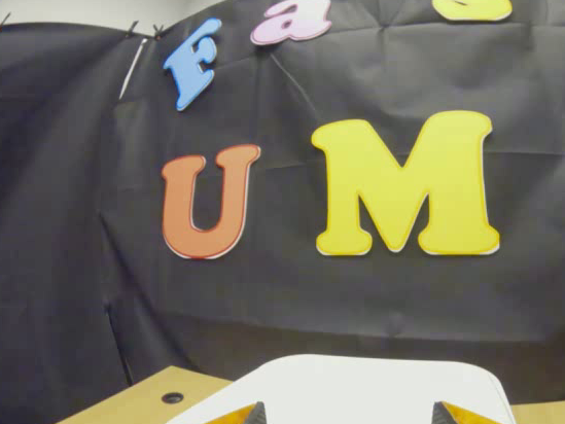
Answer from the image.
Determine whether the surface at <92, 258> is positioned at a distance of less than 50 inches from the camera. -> Yes.
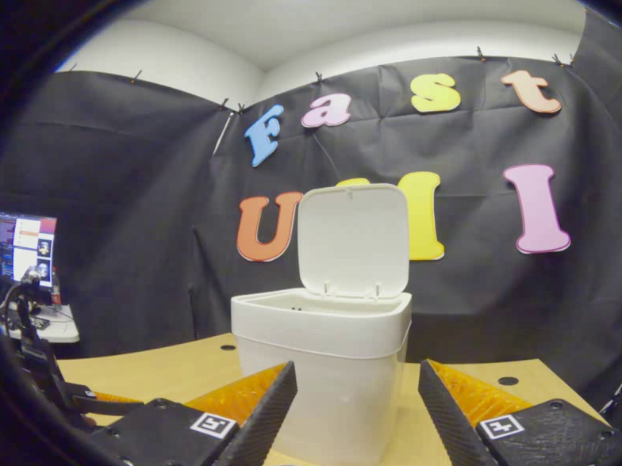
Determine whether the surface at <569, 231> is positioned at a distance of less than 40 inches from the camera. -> Yes.
